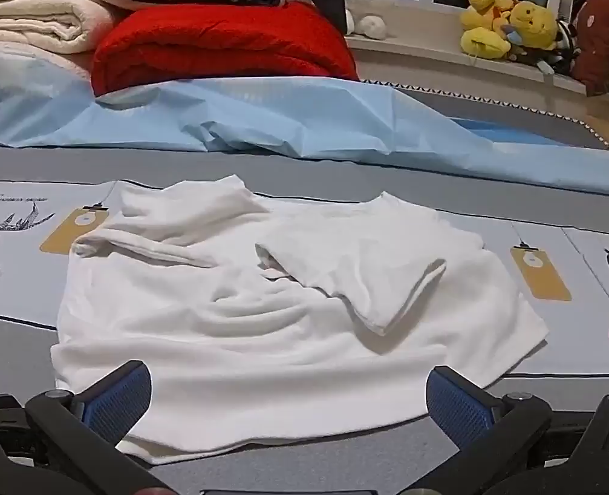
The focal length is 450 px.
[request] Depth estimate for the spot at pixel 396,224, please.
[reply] 61.0 cm.
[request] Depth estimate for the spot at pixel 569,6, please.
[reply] 146.6 cm.
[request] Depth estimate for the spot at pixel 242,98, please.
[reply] 84.4 cm.
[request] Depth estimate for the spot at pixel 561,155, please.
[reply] 93.4 cm.
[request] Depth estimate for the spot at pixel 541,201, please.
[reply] 74.9 cm.
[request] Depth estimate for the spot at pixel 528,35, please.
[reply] 127.4 cm.
